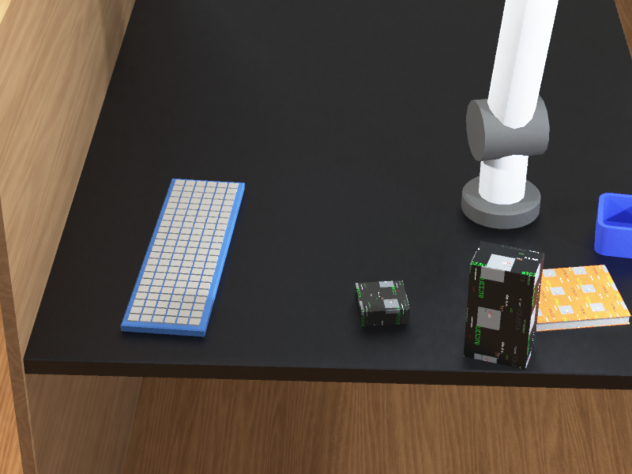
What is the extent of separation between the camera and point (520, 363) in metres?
2.284

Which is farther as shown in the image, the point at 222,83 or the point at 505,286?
the point at 222,83

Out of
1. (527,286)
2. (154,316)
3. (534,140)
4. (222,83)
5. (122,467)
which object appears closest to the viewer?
(527,286)

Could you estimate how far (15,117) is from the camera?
7.258 feet

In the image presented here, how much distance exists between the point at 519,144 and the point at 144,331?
2.267 feet

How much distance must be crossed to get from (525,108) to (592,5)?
94.7 centimetres

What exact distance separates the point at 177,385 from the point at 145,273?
3.841 ft

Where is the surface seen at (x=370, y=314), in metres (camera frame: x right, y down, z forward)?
(0.085, 0.120, 2.363)

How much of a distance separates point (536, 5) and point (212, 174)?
70.8cm

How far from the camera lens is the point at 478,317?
2.264 m

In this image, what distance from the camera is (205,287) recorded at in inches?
95.66

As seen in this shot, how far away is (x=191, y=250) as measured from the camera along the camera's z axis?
2517mm

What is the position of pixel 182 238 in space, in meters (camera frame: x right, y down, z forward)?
(-0.221, 0.002, 2.546)

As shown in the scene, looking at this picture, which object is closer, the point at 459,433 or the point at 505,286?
the point at 505,286

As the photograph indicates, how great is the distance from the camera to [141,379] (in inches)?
141.40

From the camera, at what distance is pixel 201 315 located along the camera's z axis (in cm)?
237.0

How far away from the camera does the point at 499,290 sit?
87.62 inches
